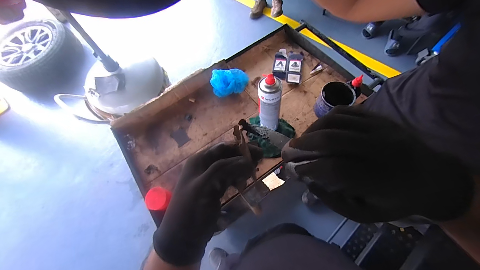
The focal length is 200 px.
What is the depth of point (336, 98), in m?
0.619
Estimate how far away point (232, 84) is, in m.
0.737
